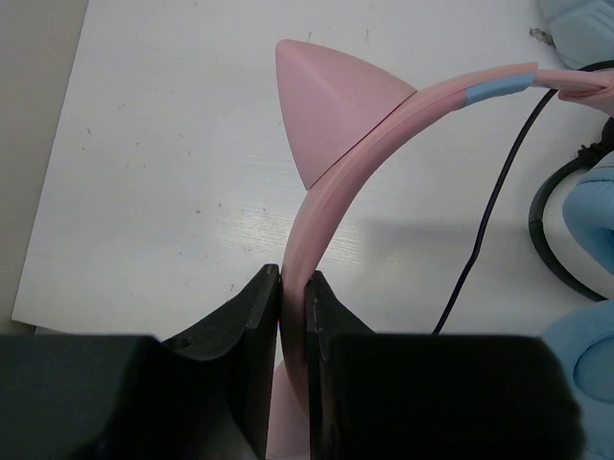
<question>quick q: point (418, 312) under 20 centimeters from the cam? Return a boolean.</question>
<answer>False</answer>
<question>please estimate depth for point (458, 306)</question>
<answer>The scene depth at point (458, 306) is 35.1 centimeters.</answer>
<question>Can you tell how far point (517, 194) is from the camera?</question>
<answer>From the viewpoint of this photo, point (517, 194) is 35.4 centimeters away.</answer>
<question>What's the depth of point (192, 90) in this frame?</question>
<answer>In camera coordinates, point (192, 90) has a depth of 43.6 centimeters.</answer>
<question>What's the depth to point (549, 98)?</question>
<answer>The camera is separated from point (549, 98) by 35.5 centimeters.</answer>
